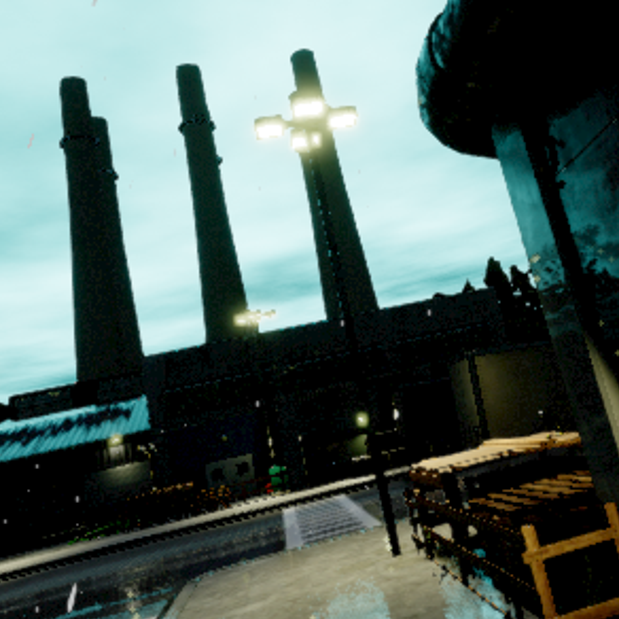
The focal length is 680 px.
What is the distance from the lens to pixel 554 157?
24.3ft

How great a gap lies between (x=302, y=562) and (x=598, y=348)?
10.9 meters

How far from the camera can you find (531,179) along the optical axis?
796cm

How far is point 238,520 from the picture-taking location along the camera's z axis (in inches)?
1310

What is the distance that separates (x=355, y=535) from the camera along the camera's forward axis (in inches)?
727

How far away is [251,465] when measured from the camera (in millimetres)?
46467

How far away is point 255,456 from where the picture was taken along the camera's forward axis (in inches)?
1830

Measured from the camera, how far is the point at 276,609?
494 inches

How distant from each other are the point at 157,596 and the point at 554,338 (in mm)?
13958

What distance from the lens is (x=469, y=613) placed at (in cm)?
938

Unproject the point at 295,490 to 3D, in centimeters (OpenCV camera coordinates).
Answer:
(-50, 940, 3820)

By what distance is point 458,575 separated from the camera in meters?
11.5

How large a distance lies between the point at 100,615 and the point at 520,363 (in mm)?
12691

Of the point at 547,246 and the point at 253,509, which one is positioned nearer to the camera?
the point at 547,246

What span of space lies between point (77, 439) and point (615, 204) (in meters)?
46.4

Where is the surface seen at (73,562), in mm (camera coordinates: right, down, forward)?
(-10058, 10735, 32775)

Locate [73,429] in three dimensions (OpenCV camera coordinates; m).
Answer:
(-15.96, 7.82, 50.50)

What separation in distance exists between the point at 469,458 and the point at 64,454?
46445 mm

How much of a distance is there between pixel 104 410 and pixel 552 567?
4720 cm
